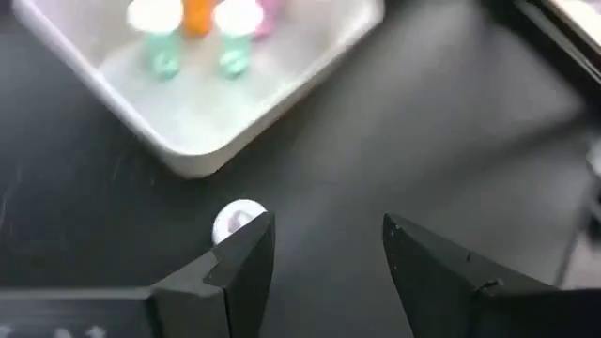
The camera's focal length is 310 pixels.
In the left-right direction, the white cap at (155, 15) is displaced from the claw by 10.9 cm to the left.
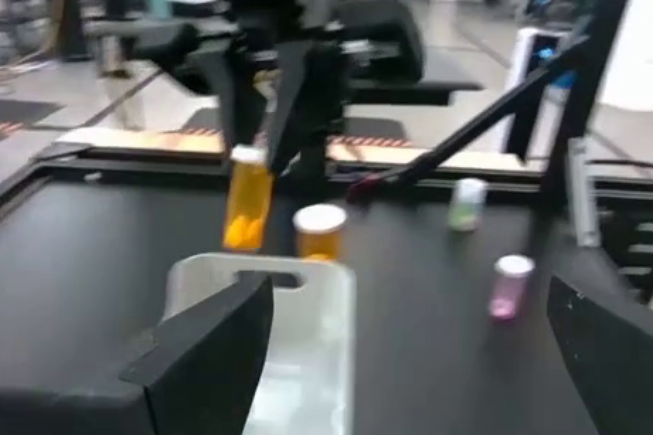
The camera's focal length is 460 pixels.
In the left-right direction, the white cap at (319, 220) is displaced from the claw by 6.5 cm to the left.
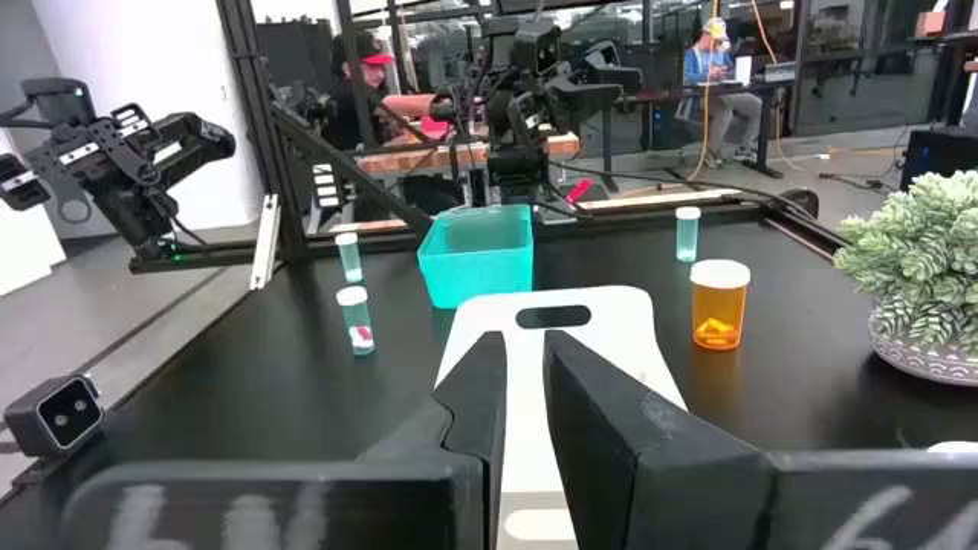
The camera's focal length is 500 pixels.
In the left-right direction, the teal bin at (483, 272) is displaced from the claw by 1.5 cm to the left.
